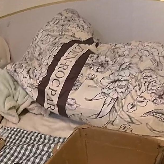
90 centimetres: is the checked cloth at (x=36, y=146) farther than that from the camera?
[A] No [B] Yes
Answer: A
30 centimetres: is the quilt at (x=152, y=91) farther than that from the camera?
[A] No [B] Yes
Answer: B
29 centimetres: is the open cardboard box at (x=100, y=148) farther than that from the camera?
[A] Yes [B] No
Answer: A
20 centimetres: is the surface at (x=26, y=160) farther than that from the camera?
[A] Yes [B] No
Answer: A
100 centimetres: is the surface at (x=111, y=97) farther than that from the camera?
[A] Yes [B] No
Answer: B
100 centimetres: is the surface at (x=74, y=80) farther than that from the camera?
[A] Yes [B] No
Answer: B
